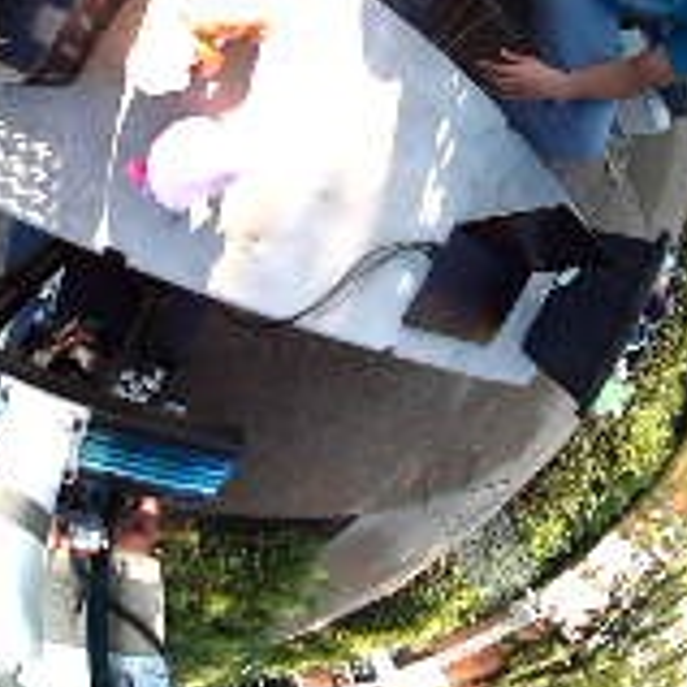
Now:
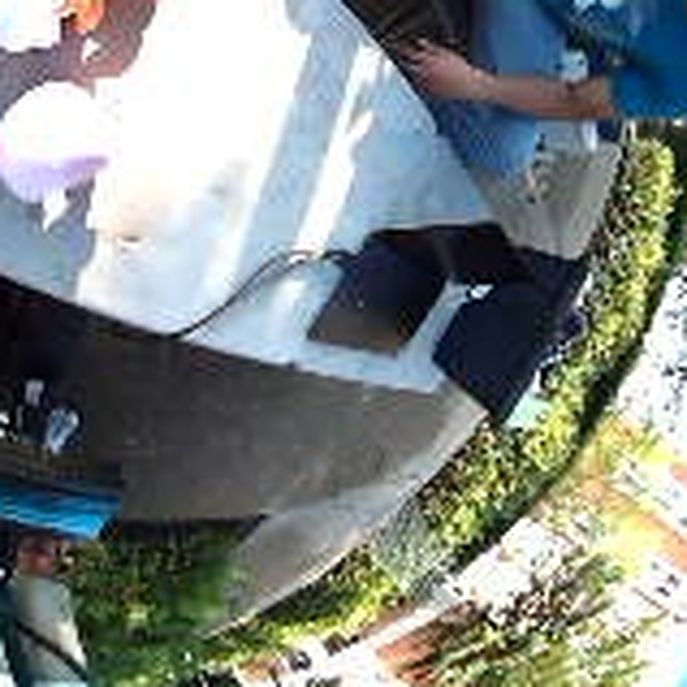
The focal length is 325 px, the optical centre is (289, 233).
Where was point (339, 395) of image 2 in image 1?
[434, 393]
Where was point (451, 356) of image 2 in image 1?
[540, 346]
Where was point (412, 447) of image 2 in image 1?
[506, 451]
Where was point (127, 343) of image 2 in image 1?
[235, 343]
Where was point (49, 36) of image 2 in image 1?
[181, 81]
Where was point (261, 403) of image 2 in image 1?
[358, 403]
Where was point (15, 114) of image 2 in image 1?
[160, 143]
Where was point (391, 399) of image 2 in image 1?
[484, 395]
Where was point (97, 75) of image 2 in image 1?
[221, 109]
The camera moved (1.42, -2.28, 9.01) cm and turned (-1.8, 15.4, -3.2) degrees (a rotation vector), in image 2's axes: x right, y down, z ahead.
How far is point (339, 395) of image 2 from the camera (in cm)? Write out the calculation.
In image 1: (434, 393)
Lens distortion: too large to triangulate
Estimated depth ≈ 162.0 cm
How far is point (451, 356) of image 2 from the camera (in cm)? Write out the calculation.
In image 1: (540, 346)
Lens distortion: too large to triangulate
Estimated depth ≈ 85.2 cm
